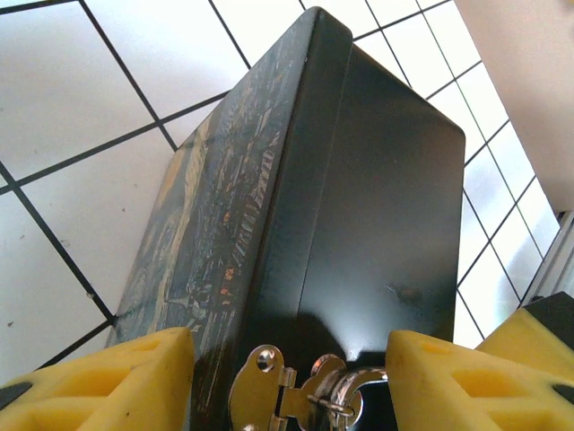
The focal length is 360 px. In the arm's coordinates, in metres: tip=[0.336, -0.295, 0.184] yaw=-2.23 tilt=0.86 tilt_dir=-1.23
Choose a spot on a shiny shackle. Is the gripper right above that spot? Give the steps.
Shiny shackle: pixel (352, 385)
Spot straight below the gripper: (290, 346)
Error right in the picture ~ 0.013 m
Error up in the picture ~ -0.009 m
Picture right, in the arm's axes = (cos(yaw), sin(yaw)) = (cos(-2.23), sin(-2.23)) = (-0.612, -0.790)
Picture up, in the arm's axes = (-sin(yaw), cos(yaw)) = (0.790, -0.612)
Move = error right * picture right + error up * picture up = 0.013 * (-0.612, -0.790) + (-0.009) * (0.790, -0.612) = (-0.015, -0.005) m
Goal = tip + move = (0.336, -0.295) + (-0.015, -0.005) = (0.321, -0.300) m
Distance to move = sqrt((-0.015)**2 + (-0.005)**2) = 0.016 m
Lined up (within 0.02 m)? 0.016 < 0.02, so yes
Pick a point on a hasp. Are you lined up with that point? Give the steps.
Hasp: pixel (270, 395)
Spot straight below the gripper: (290, 346)
Error right in the picture ~ -0.009 m
Error up in the picture ~ -0.010 m
Picture right, in the arm's axes = (cos(yaw), sin(yaw)) = (cos(-2.23), sin(-2.23)) = (-0.612, -0.790)
Picture up, in the arm's axes = (-sin(yaw), cos(yaw)) = (0.790, -0.612)
Move = error right * picture right + error up * picture up = -0.009 * (-0.612, -0.790) + (-0.010) * (0.790, -0.612) = (-0.002, 0.013) m
Goal = tip + move = (0.336, -0.295) + (-0.002, 0.013) = (0.334, -0.282) m
Distance to move = sqrt((-0.002)**2 + 0.013**2) = 0.013 m
Lined up (within 0.02 m)? 0.013 < 0.02, so yes
